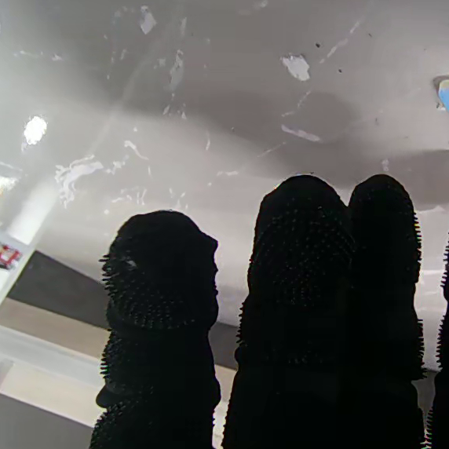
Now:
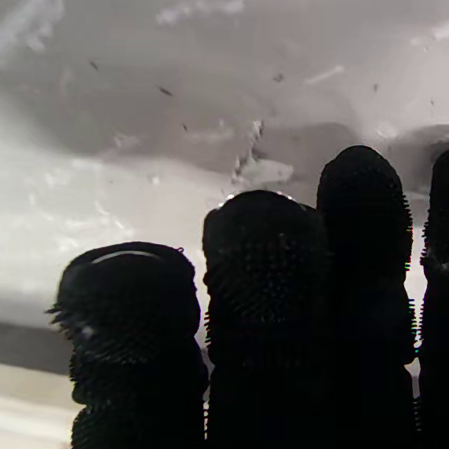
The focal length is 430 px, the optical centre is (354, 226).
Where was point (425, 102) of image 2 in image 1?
moved
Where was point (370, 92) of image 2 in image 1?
moved
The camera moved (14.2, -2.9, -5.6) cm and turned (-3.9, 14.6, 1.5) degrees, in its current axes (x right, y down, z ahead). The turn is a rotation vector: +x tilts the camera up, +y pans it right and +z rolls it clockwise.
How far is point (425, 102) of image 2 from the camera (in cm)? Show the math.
In image 1: it moved, so can't triangulate
Depth by eye ≈ 8.1 cm
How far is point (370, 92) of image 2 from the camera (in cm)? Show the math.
In image 1: it moved, so can't triangulate
Depth by eye ≈ 8.0 cm
